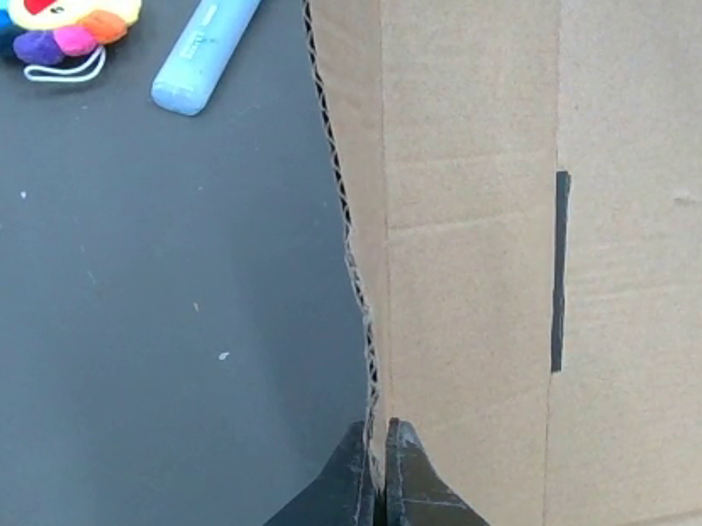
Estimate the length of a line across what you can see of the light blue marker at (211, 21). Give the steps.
Physical size ≈ 2.2 cm
Edge pixels: (195, 12), (240, 37)
Apparent size = √((240 - 195)² + (37 - 12)²) = 51 px
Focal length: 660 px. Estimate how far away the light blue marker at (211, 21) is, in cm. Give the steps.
Distance = focal length · physical size / apparent size = 660 · 2.2 / 51 = 28.5 cm
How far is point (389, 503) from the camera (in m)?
0.099
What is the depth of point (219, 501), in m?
0.213
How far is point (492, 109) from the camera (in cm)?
16.7
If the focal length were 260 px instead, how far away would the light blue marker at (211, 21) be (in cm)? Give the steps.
Distance = focal length · physical size / apparent size = 260 · 2.2 / 51 = 11.2 cm
